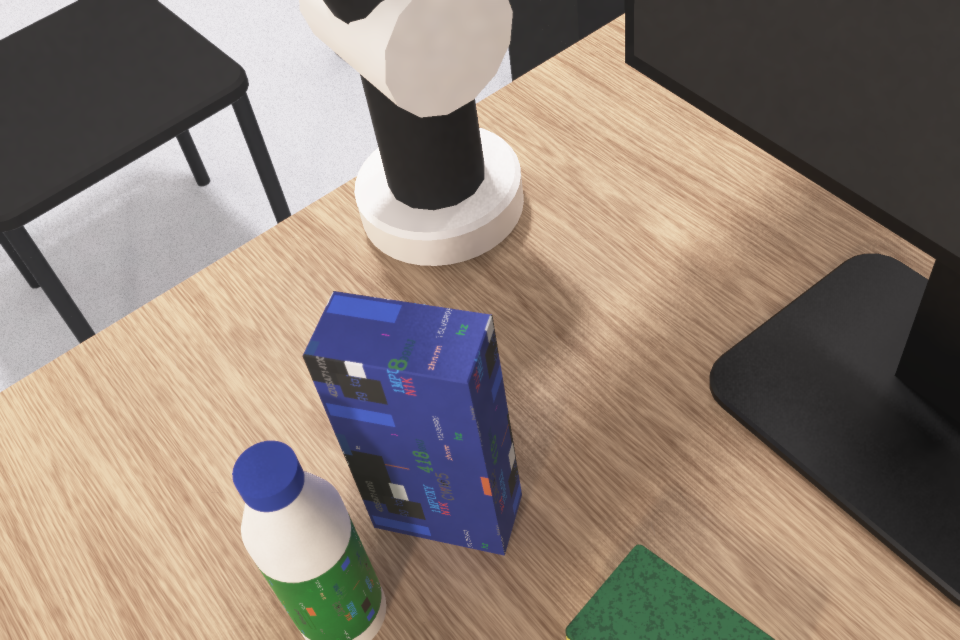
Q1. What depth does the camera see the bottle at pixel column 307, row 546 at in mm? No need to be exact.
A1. 474 millimetres

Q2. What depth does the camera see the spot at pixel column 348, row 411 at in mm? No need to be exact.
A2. 505 millimetres

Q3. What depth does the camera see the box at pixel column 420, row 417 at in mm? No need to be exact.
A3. 489 millimetres

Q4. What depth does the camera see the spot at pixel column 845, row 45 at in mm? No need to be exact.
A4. 497 millimetres

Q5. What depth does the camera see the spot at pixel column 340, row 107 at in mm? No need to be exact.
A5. 2182 millimetres

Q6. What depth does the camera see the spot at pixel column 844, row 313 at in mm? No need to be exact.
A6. 658 millimetres

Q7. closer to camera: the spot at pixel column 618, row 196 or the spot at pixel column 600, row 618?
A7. the spot at pixel column 600, row 618

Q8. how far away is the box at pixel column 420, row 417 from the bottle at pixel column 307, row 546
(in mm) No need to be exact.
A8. 80 millimetres

